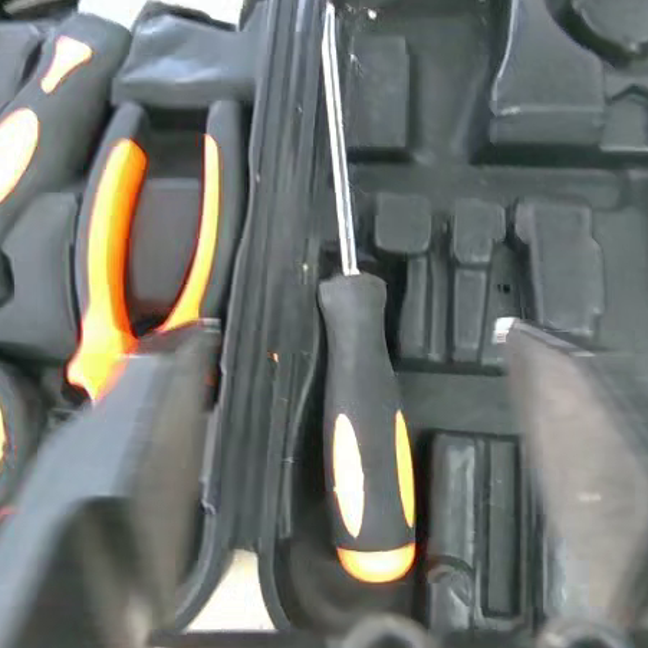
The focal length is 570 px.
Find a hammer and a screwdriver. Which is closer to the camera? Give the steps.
Hammer: pixel (36, 150), depth ≈ 18.0 cm
Screwdriver: pixel (365, 436), depth ≈ 14.3 cm
Depths: 14.3 < 18.0
Answer: screwdriver
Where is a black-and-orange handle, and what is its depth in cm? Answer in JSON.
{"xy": [119, 167], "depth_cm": 18.1}
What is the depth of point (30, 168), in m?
0.179
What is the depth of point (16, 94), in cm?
18.5
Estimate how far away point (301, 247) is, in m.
0.163
